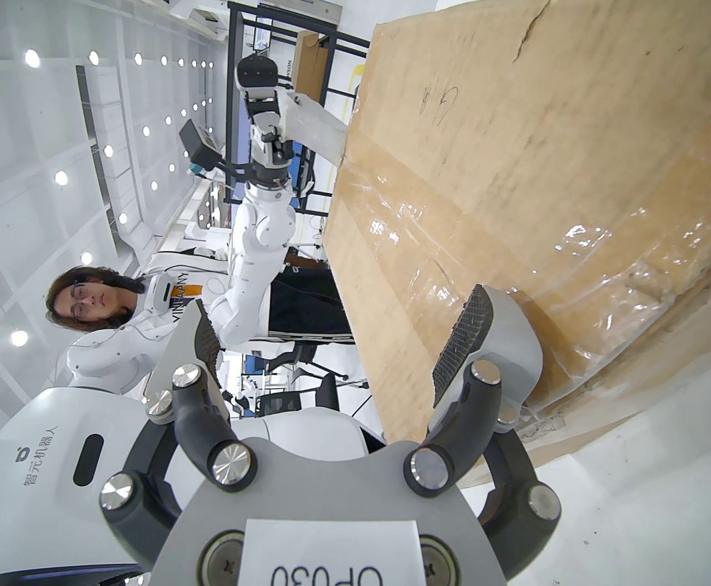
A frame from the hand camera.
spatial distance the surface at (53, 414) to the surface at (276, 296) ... 66.9cm.
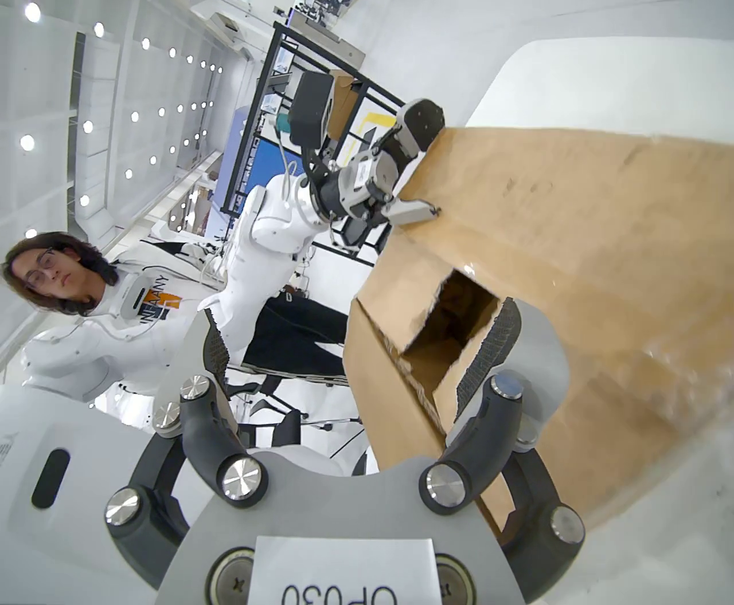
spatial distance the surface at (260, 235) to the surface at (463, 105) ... 166.7cm.
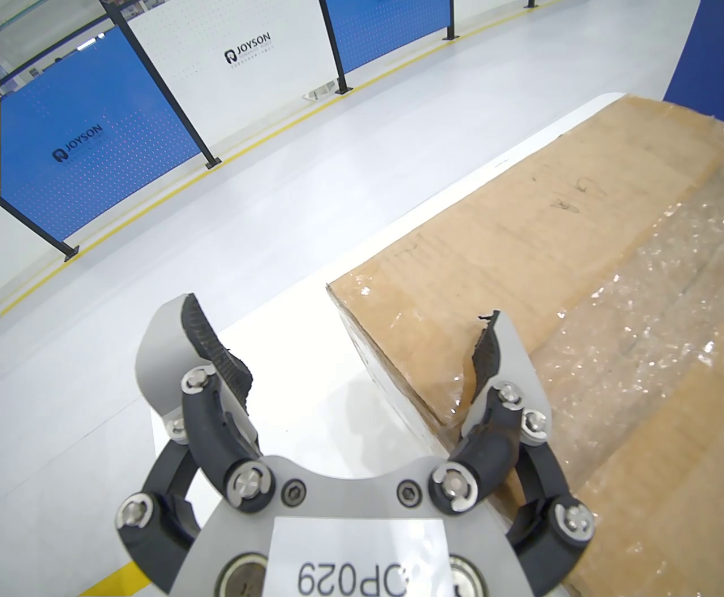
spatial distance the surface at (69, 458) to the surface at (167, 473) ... 160.9cm.
